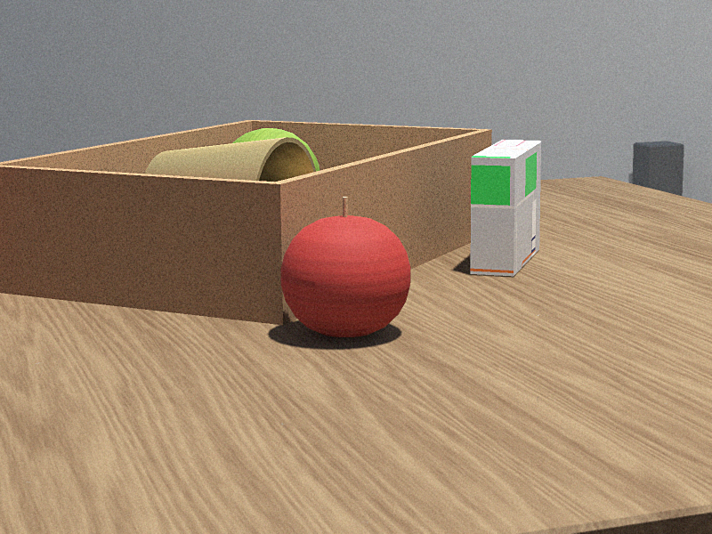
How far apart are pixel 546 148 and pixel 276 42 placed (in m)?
0.99

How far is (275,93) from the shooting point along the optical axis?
4.47 m

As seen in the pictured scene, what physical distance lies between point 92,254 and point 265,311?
0.376ft

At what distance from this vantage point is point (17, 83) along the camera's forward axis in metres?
5.08

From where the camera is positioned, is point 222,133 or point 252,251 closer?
point 252,251

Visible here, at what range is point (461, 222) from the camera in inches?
37.02

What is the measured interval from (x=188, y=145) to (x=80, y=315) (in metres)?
0.25

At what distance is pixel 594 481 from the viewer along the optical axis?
0.50 metres

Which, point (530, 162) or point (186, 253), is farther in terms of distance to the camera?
point (530, 162)

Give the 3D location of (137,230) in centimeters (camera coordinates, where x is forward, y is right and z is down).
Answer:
(76.2, -12.0, -2.0)

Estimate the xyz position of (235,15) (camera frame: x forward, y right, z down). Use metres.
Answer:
(4.503, -0.392, -0.818)

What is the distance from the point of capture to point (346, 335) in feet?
2.27

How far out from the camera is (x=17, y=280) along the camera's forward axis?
0.81 m

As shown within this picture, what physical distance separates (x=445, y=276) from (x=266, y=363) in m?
0.22

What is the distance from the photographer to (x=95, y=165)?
88.9cm

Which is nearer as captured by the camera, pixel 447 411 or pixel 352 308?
pixel 447 411

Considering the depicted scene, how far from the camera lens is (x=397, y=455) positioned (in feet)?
1.73
